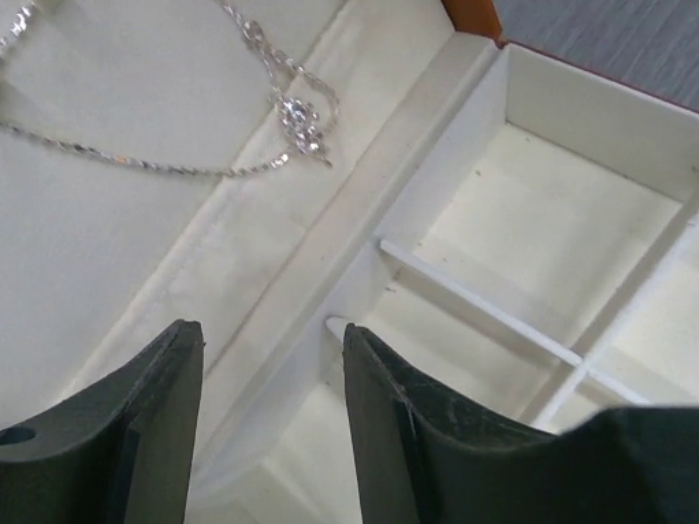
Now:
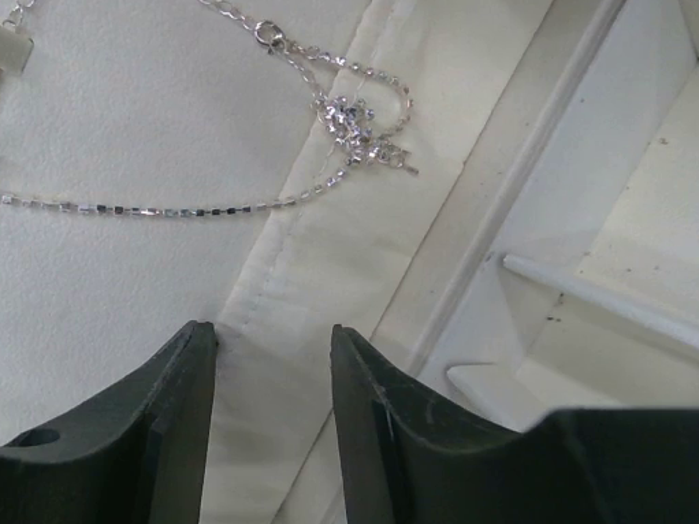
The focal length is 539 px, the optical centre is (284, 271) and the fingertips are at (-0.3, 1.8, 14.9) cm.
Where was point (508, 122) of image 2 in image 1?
[392, 139]
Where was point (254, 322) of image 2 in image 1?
[190, 268]
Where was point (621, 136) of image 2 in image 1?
[456, 164]
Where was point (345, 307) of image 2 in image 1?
[258, 263]
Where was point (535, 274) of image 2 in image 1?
[400, 256]
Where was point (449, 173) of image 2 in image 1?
[347, 169]
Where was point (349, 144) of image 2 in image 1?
[295, 136]
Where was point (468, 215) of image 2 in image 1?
[356, 204]
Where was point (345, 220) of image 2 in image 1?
[274, 195]
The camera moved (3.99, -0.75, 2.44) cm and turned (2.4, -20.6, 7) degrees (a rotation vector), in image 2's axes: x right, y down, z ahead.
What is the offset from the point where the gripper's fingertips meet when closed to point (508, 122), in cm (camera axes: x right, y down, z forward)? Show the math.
Match in image 1: (392, 139)
Lens distortion: small
Without the rotation = (392, 139) rotated by (-2.4, 20.6, -7) degrees = (597, 119)
Disparity in x = 597 - 508 = 89 px
Pixels from centre = 597 - 284 = 313 px
Depth = (focal length * move right - pixels from centre * move ahead) / disparity = (539 * 3.99 - 313 * 2.44) / 89 = (2150.61 - 763.72) / 89 = 1386.89 / 89 = 15.6 cm
Right of the camera = (x - centre x) * depth / focal length = (508 - 284) * 15.6 / 539 = 6.5 cm
Down from the camera = (y - centre y) * depth / focal length = (122 - 271) * 15.6 / 539 = -4.3 cm
Offset = (right, down, depth) - fingertips = (6.5, -4.3, 15.6) - (-0.3, 1.8, 14.9) = (6.8, -6.1, 0.7) cm
Is that point where the fingertips would close? no
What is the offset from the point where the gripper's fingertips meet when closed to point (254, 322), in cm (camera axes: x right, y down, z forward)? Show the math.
Match in image 1: (190, 268)
Lens distortion: small
Without the rotation = (190, 268) rotated by (-2.4, 20.6, -7) degrees = (387, 290)
Disparity in x = 387 - 254 = 133 px
Pixels from centre = 387 - 284 = 103 px
Depth = (focal length * move right - pixels from centre * move ahead) / disparity = (539 * 3.99 - 103 * 2.44) / 133 = (2150.61 - 251.32) / 133 = 1899.29 / 133 = 14.3 cm
Right of the camera = (x - centre x) * depth / focal length = (254 - 284) * 14.3 / 539 = -0.8 cm
Down from the camera = (y - centre y) * depth / focal length = (322 - 271) * 14.3 / 539 = 1.4 cm
Offset = (right, down, depth) - fingertips = (-0.8, 1.4, 14.3) - (-0.3, 1.8, 14.9) = (-0.5, -0.4, -0.6) cm
Is that point where the fingertips would close? yes
